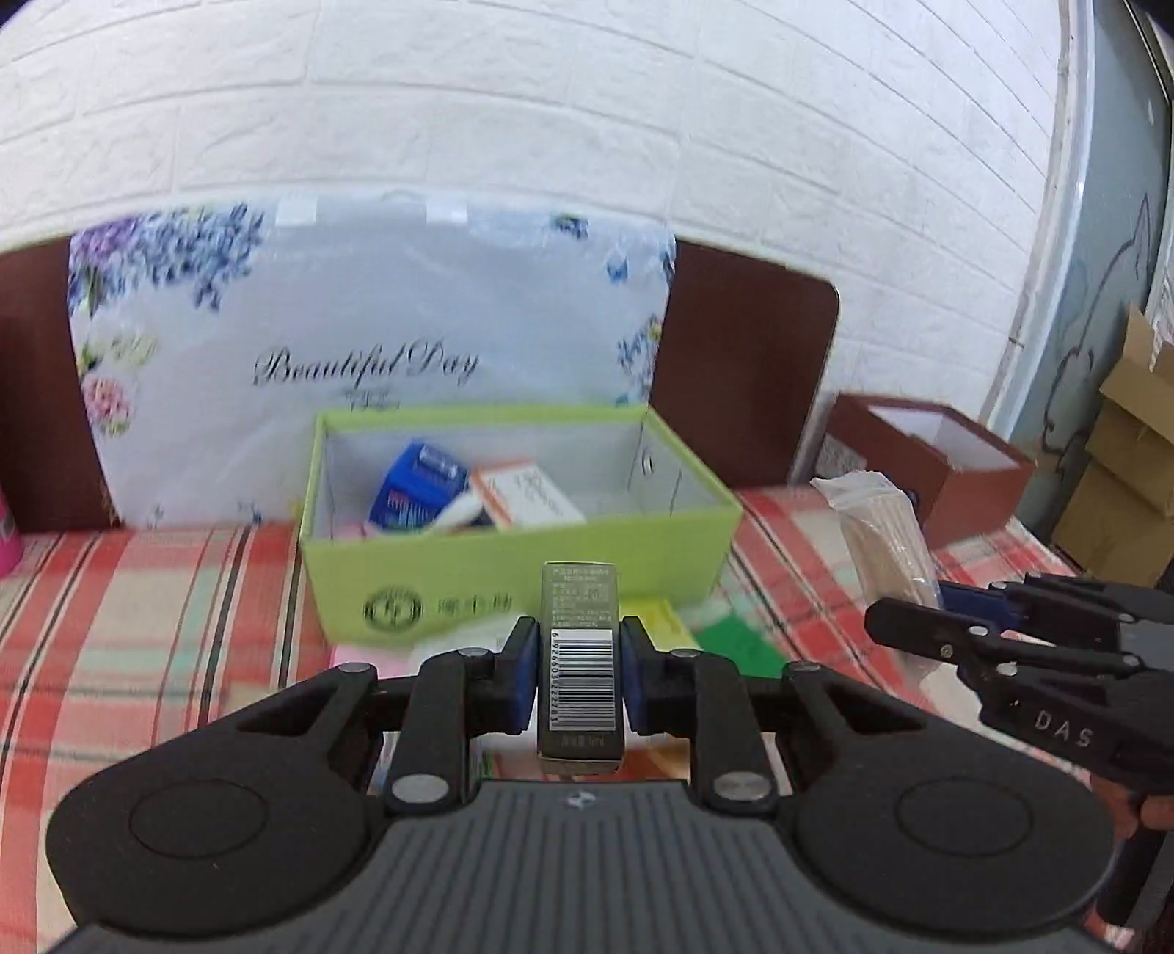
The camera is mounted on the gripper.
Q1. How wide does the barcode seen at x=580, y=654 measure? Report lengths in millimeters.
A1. My estimate is 16 mm.

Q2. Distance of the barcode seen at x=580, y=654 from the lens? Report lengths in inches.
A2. 5.2 in, roughly.

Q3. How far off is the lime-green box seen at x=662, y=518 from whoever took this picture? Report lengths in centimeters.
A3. 33.2 cm or so.

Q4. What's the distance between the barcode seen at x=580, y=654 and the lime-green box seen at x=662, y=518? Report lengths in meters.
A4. It comes to 0.207 m.

